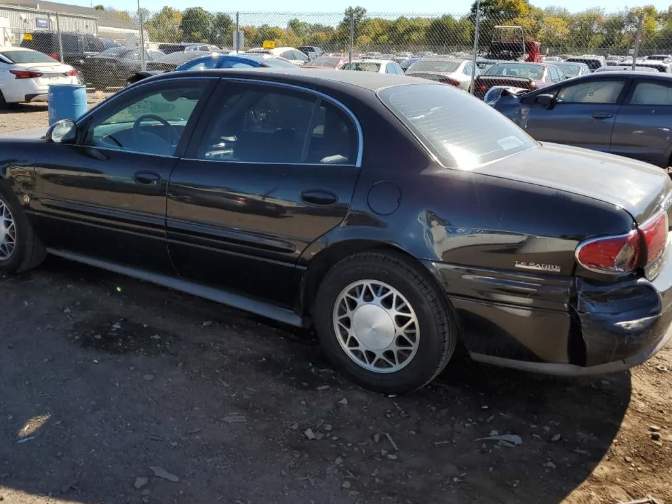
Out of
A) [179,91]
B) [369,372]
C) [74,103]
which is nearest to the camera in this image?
[369,372]

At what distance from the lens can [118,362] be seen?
3607 mm

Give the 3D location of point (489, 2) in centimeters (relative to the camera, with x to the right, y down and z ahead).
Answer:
(1091, -1778, 4568)

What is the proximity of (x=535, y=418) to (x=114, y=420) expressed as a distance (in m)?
2.06

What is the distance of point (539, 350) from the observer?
9.78ft

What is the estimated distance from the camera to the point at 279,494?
266 centimetres

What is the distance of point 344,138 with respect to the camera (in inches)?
133

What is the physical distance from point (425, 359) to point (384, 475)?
0.63 m

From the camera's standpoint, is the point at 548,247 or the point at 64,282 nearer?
the point at 548,247

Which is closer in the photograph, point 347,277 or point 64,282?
point 347,277

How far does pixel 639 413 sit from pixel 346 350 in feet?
4.95

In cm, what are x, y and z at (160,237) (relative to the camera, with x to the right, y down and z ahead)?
(-108, -9, 391)

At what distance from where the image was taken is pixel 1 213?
4655 millimetres

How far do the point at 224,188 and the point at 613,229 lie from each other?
2011 millimetres

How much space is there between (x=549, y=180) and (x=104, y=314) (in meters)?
2.86

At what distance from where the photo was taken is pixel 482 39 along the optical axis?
2306 cm

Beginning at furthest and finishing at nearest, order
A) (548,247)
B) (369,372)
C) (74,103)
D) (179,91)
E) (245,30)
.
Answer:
(245,30) > (74,103) > (179,91) > (369,372) > (548,247)

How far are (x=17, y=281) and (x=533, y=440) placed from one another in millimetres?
3669

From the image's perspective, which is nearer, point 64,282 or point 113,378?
point 113,378

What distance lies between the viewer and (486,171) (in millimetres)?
3153

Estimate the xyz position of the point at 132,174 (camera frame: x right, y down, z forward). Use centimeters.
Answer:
(-127, -48, 397)

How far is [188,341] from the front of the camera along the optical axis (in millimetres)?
3881

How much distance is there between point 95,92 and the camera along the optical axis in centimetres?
1969
